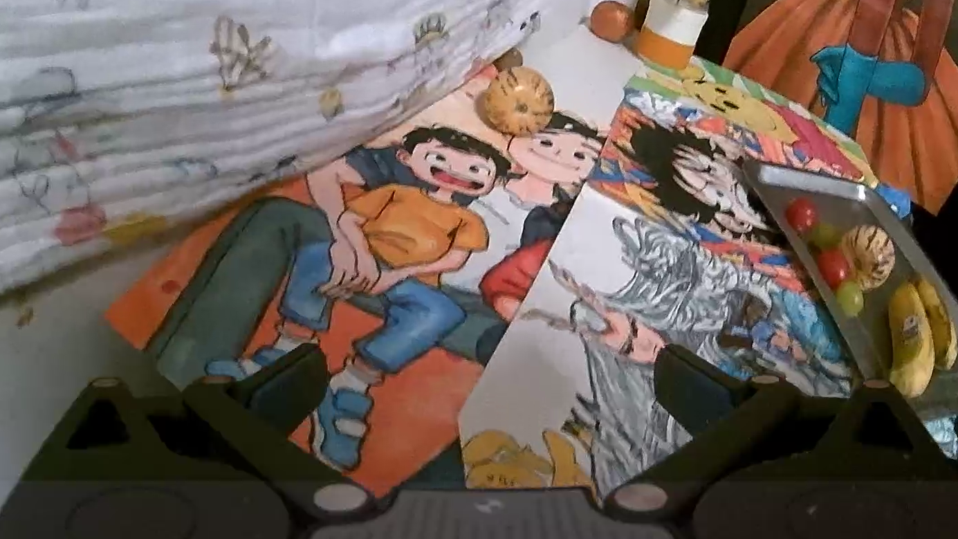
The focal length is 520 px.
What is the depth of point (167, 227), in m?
0.184
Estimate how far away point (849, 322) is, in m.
0.282
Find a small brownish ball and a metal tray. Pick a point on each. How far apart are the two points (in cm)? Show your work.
Small brownish ball: at (518, 102), depth ≈ 36.8 cm
Metal tray: at (779, 183), depth ≈ 44.6 cm
Offset across the image ≈ 26.7 cm
Depth offset = 44.6 - 36.8 = 7.8 cm
Total distance = √(offset across the image² + depth offset²) = √(26.7² + 7.8²) = 27.8 cm
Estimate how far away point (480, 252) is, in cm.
27.4
